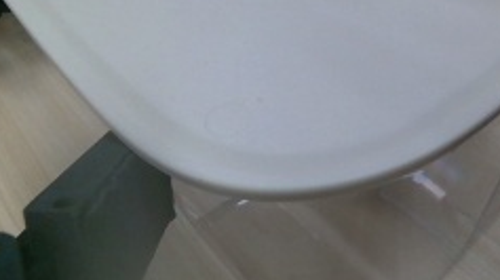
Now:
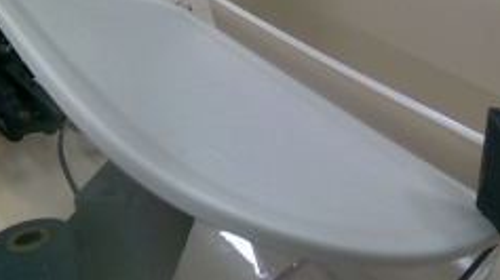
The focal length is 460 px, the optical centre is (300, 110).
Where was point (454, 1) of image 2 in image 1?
out of view
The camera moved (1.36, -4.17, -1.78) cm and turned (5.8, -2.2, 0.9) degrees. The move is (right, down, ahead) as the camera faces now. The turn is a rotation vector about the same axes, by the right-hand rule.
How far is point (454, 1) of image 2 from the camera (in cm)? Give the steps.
Same point in image 1: out of view, so can't triangulate
Depth by eye ≈ 18.7 cm
